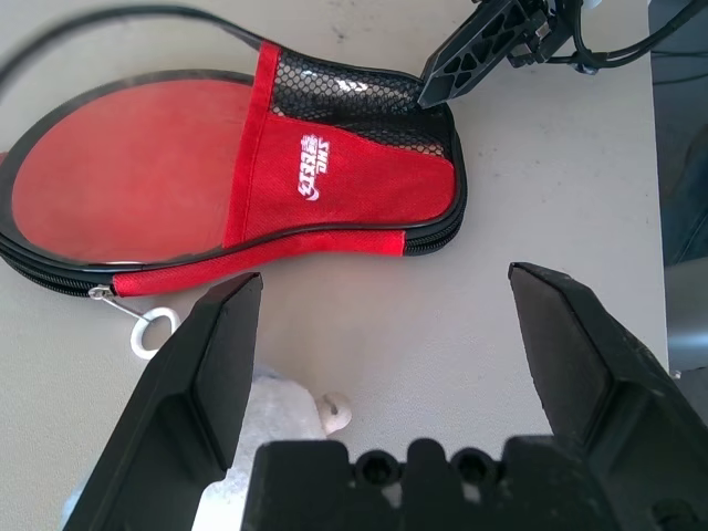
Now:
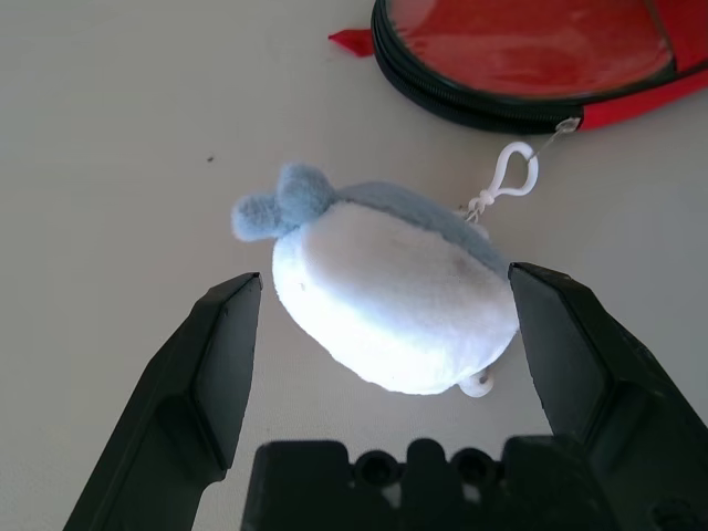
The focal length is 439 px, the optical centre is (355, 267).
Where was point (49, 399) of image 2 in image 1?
out of view
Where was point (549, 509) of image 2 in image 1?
on the gripper
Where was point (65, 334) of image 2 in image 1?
out of view
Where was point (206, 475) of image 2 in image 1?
on the gripper
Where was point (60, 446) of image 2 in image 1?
out of view
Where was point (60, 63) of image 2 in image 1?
out of view
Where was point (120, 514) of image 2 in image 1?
on the gripper
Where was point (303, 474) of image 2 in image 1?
on the gripper
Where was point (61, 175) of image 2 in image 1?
out of view
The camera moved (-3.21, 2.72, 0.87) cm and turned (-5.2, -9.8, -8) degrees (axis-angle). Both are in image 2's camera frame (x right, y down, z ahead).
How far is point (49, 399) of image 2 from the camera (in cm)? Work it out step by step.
Same point in image 1: out of view, so can't triangulate
Estimated depth ~ 19.2 cm
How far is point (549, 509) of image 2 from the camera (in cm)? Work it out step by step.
Same point in image 1: it moves with the camera, so can't triangulate
Estimated depth ~ 5.3 cm
